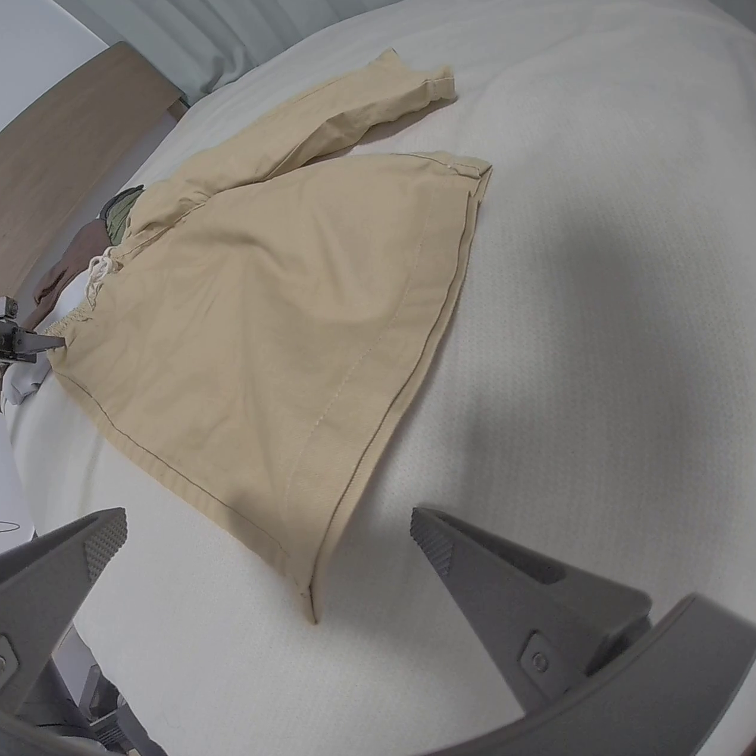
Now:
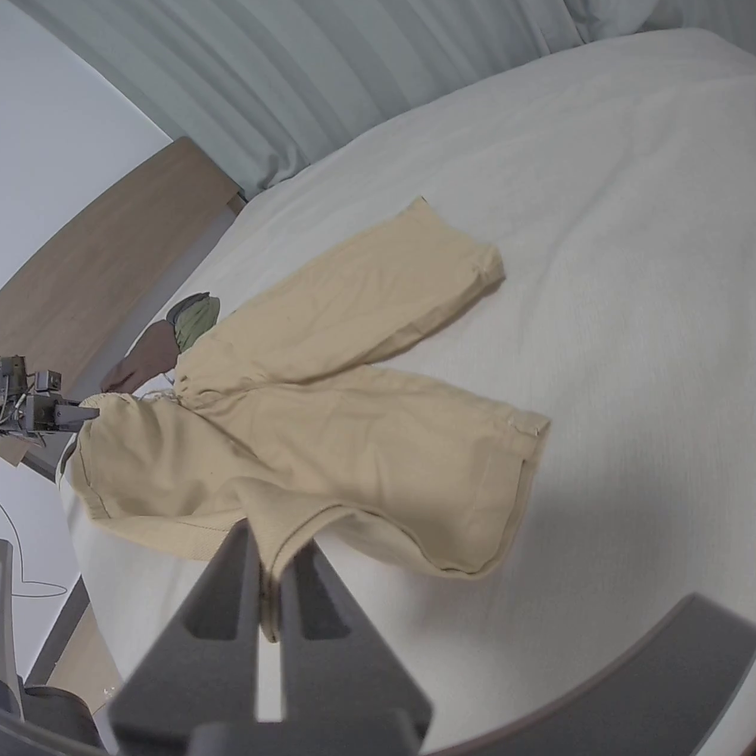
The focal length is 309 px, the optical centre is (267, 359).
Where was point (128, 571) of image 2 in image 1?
[55, 458]
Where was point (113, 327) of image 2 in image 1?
[47, 242]
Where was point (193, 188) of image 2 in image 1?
[131, 93]
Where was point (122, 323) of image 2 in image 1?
[57, 237]
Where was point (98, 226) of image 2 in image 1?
[28, 137]
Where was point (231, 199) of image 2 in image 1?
[172, 104]
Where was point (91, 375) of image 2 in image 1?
[26, 291]
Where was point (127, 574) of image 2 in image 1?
[54, 461]
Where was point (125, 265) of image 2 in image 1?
[58, 175]
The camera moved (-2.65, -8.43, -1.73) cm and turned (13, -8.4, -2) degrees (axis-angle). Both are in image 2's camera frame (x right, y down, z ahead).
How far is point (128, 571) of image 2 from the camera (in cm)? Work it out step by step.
In image 1: (55, 458)
Lens distortion: too large to triangulate
Depth by eye: about 29.8 cm
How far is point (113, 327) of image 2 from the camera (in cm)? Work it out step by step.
In image 1: (47, 242)
Lens distortion: too large to triangulate
Depth by eye: about 103.9 cm
